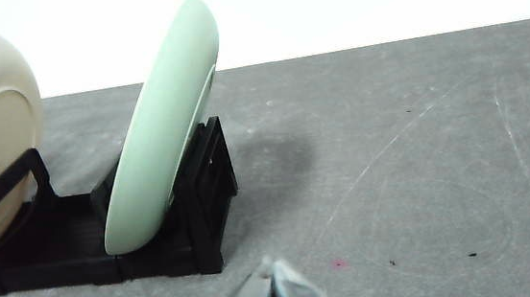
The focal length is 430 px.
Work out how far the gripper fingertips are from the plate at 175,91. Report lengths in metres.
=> 0.149
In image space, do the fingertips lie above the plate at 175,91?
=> no
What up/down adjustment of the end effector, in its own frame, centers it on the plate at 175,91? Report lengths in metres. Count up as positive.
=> 0.035
